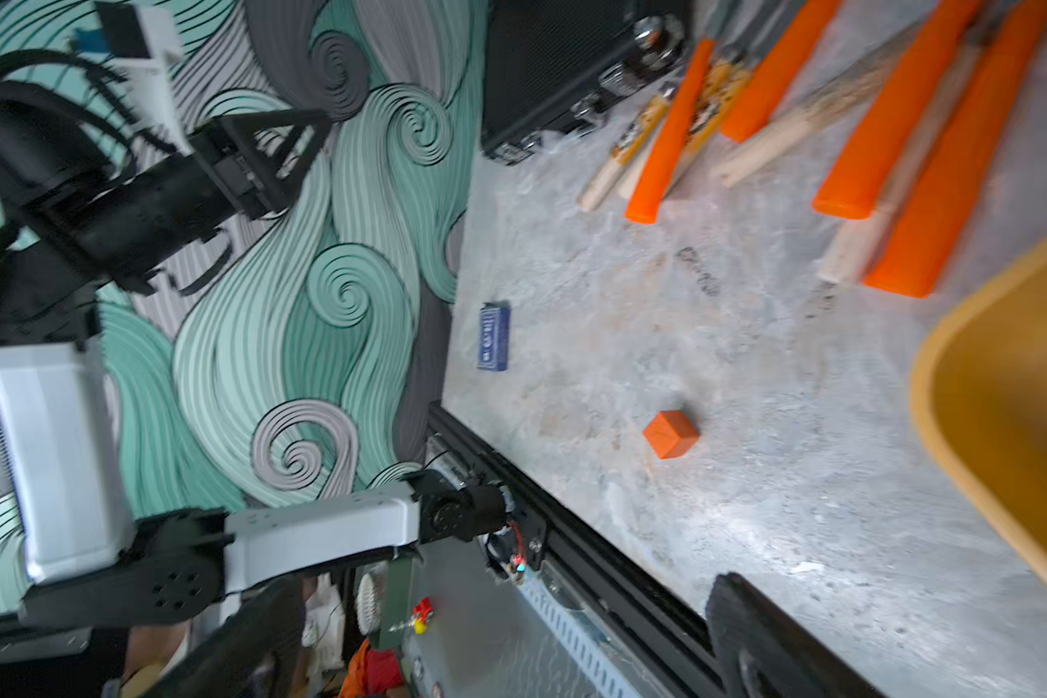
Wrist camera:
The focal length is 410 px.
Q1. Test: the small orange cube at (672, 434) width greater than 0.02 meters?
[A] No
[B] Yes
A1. [B] Yes

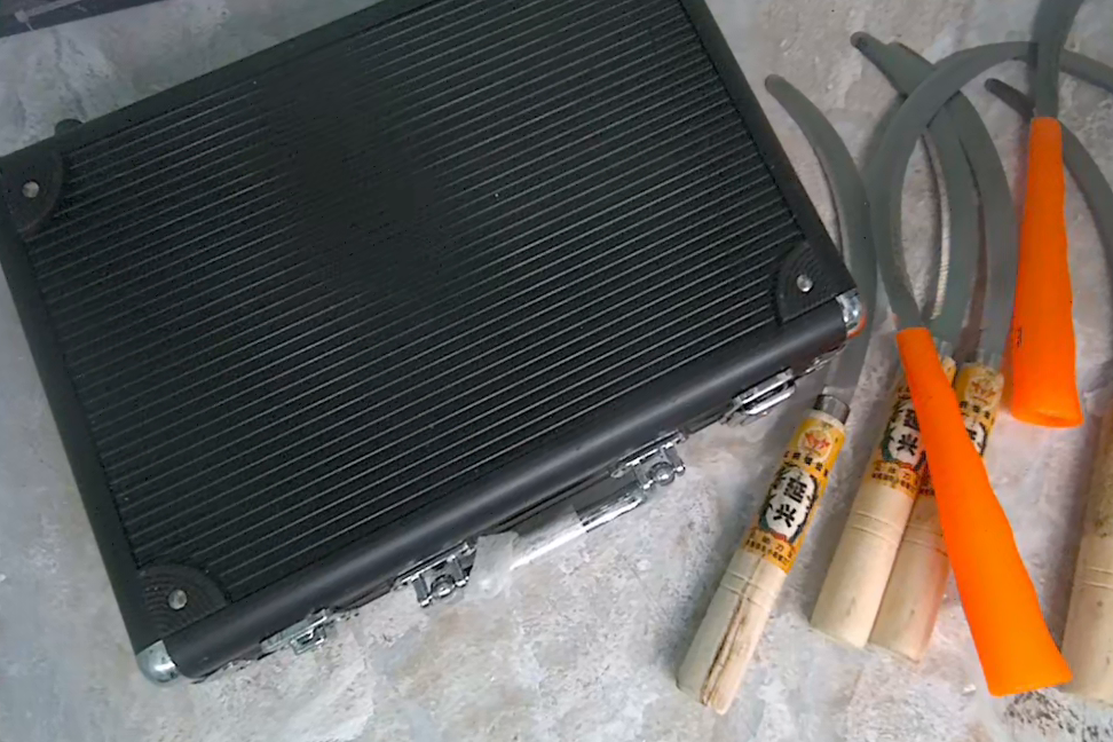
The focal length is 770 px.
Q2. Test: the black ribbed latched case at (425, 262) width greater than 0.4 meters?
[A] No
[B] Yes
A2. [A] No

